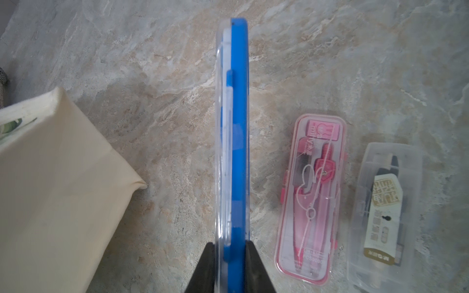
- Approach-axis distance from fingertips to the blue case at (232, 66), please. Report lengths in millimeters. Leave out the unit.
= 31
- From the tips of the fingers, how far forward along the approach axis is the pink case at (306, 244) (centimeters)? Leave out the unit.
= 4.9
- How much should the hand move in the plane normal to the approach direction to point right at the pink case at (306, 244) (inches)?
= right: 3.1 and down: 2.5
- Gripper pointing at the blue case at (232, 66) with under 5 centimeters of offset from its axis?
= No.
